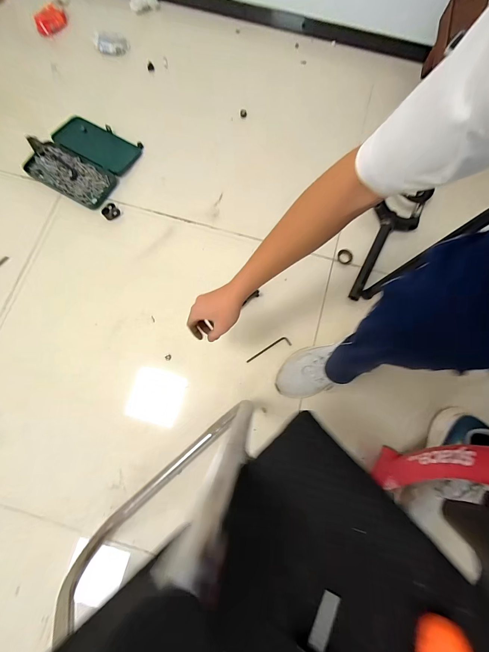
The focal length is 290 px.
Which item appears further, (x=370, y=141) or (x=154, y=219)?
(x=154, y=219)

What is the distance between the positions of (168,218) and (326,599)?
82.8cm

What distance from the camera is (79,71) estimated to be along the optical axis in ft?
2.958

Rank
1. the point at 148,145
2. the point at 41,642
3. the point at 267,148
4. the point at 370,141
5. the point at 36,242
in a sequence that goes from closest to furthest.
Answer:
1. the point at 370,141
2. the point at 41,642
3. the point at 36,242
4. the point at 148,145
5. the point at 267,148

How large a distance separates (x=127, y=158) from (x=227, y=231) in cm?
36.2

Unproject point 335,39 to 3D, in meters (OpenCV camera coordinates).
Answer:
(0.297, -0.941, 0.944)

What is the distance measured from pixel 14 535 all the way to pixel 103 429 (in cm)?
27.4

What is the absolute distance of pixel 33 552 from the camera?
64.6 centimetres

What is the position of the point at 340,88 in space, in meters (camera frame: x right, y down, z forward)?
(0.329, -0.817, 0.989)

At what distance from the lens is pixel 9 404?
2.317 feet

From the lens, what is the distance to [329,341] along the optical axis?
769 millimetres

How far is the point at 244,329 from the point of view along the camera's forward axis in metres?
0.766

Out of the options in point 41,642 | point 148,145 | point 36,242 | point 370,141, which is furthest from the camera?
point 148,145

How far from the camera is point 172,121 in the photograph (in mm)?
861

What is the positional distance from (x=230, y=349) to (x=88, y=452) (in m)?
0.421

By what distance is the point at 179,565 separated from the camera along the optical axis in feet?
0.429

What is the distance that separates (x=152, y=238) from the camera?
80.1cm

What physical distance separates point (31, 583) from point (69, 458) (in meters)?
0.258

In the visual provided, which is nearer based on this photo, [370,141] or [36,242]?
[370,141]

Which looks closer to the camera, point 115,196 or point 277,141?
point 115,196

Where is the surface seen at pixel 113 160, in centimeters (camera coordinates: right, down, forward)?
(-37.3, -47.2, 82.0)

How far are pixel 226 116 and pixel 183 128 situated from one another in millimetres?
137

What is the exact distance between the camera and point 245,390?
714mm
